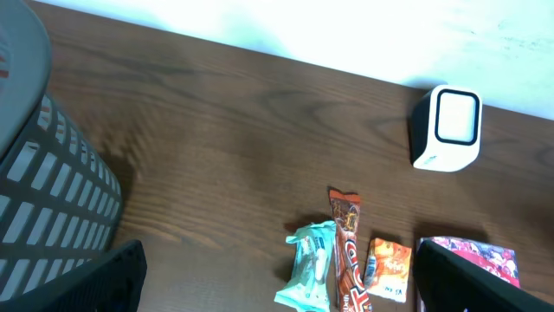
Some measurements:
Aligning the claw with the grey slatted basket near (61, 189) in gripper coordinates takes 17.7 centimeters to the left and 5.2 centimeters down.
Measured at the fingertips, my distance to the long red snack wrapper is 32.4 centimeters.
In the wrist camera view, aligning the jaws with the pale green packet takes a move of 3.1 centimeters to the right and 23.7 centimeters down.
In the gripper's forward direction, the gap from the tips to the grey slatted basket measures 12.1 centimeters.
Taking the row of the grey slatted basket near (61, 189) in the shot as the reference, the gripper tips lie below it.
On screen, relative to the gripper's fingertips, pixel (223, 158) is higher.
